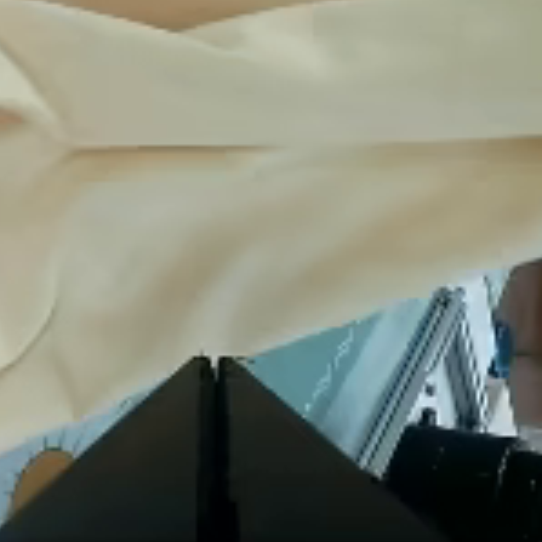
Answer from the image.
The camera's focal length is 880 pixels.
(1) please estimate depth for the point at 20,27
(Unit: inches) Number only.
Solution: 11.3
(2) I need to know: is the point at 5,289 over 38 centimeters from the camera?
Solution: No.
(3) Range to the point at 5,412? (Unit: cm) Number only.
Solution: 29.5
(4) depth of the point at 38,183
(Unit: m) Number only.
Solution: 0.300
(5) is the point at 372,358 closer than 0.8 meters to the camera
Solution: Yes.
